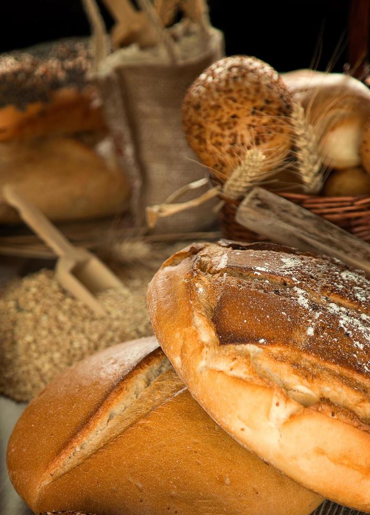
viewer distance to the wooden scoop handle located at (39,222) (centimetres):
85
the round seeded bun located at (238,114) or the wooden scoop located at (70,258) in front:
round seeded bun
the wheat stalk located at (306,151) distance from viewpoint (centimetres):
67
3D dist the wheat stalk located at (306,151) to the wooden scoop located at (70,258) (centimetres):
28
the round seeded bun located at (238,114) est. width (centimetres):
10
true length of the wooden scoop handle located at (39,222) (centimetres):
9
